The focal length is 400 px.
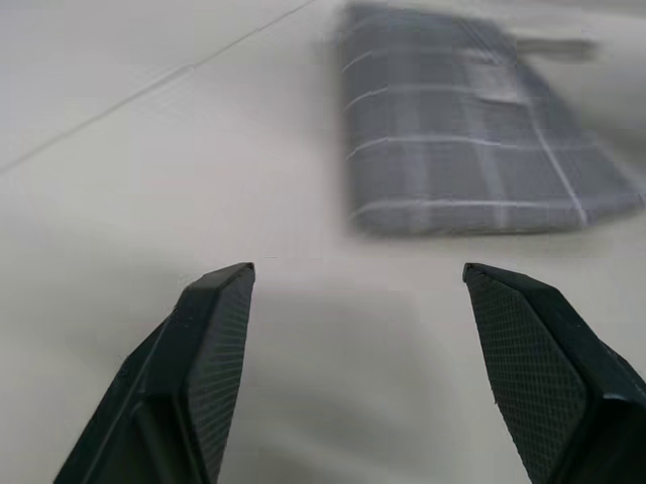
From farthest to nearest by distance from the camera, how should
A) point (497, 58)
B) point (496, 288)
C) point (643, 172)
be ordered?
1. point (497, 58)
2. point (643, 172)
3. point (496, 288)

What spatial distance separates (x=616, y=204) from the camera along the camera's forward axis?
0.194 metres

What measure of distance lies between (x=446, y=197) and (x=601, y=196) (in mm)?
80

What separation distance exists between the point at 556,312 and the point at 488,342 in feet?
0.073

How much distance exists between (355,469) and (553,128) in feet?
0.748

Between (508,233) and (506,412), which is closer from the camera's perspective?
(506,412)

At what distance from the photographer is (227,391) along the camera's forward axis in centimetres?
7.5

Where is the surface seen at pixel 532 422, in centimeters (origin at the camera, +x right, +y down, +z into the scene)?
(3.7, 3.2, 7.0)

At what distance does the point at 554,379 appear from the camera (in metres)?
0.064

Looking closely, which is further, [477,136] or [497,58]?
[497,58]

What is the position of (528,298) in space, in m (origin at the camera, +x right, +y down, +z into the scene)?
(0.039, 0.010, 0.074)

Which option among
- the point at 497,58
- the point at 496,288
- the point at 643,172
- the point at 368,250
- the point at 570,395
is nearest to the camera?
the point at 570,395

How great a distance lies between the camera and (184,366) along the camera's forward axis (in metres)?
0.061

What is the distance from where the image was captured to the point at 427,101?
0.247 m

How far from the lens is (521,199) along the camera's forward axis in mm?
194

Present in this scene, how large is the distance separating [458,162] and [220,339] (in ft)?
0.575

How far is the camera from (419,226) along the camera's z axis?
0.179 m

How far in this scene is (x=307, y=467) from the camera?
0.091 metres

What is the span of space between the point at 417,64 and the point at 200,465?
0.928ft

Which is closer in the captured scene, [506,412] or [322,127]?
[506,412]

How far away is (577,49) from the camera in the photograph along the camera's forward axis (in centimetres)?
30.7

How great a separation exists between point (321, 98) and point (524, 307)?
0.683 feet

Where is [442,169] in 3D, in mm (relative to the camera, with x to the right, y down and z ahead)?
(63, -38, 205)
